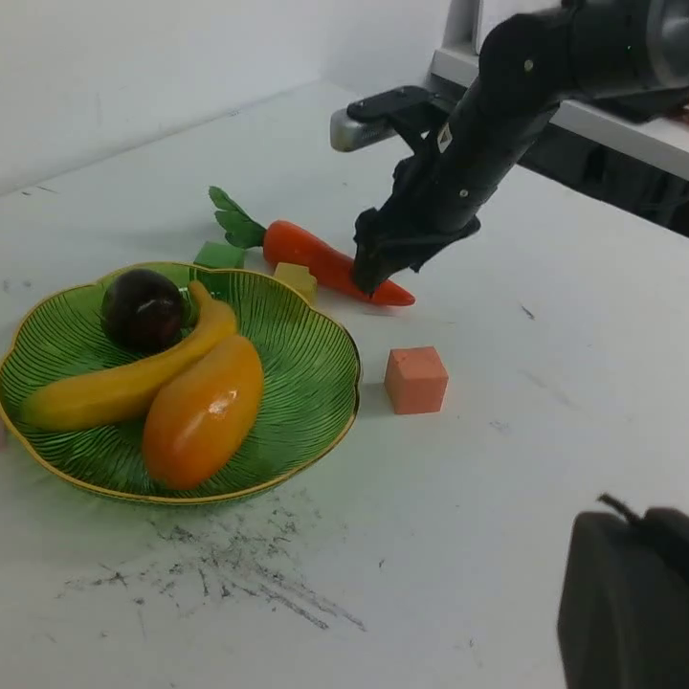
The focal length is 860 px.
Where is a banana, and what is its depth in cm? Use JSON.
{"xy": [89, 400], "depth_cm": 56.2}
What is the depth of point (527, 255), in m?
0.825
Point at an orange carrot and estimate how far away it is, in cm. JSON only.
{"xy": [289, 245], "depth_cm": 72.9}
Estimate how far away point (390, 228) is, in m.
0.634
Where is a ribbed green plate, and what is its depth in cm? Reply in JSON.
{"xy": [63, 347], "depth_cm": 63.6}
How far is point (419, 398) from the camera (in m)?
0.623
